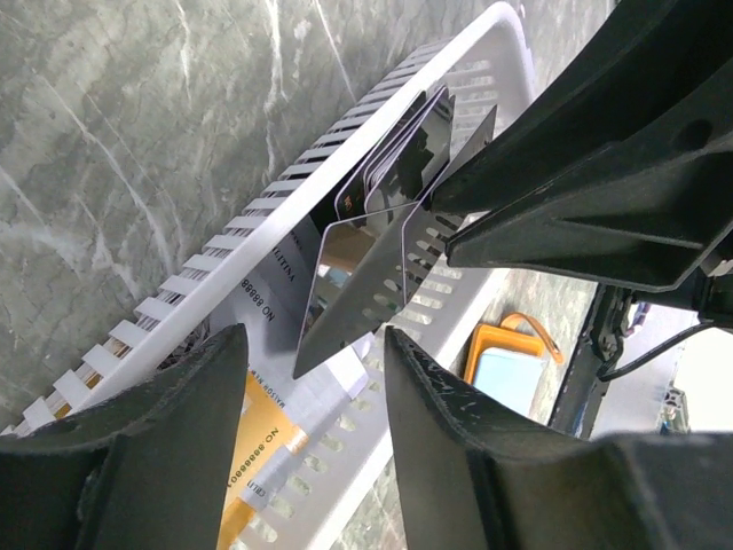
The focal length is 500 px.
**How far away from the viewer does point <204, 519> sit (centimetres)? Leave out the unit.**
9.9

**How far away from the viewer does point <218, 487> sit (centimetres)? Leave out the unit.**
11.0

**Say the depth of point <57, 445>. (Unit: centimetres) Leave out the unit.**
6.1

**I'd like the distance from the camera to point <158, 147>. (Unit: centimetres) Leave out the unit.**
14.4

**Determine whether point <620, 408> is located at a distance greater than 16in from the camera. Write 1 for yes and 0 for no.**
1

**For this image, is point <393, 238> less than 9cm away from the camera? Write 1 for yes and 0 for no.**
0

